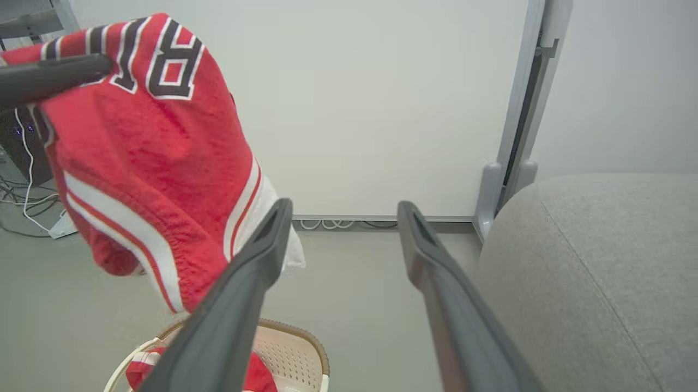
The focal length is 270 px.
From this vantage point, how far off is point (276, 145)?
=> 67.6 centimeters.
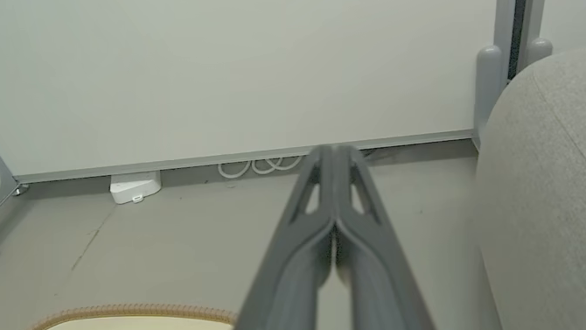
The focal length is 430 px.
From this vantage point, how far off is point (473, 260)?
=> 63.4 centimeters.
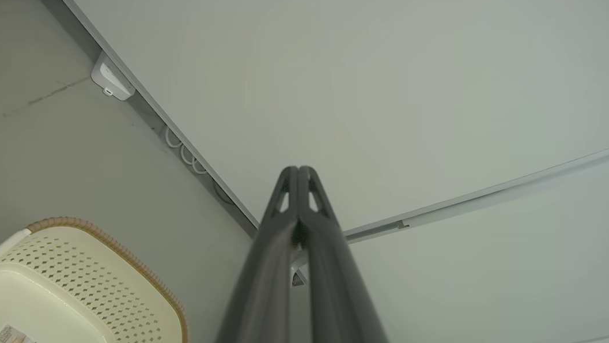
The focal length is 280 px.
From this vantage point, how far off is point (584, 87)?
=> 60.7 centimeters.
